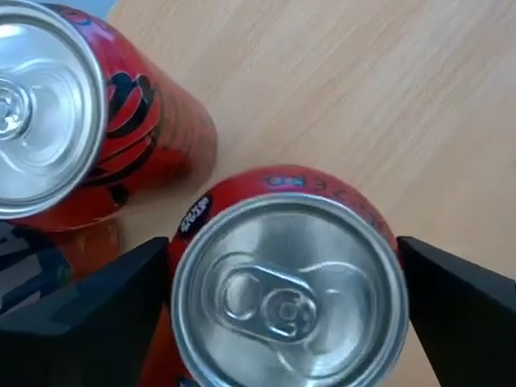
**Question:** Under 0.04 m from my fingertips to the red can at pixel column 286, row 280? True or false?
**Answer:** true

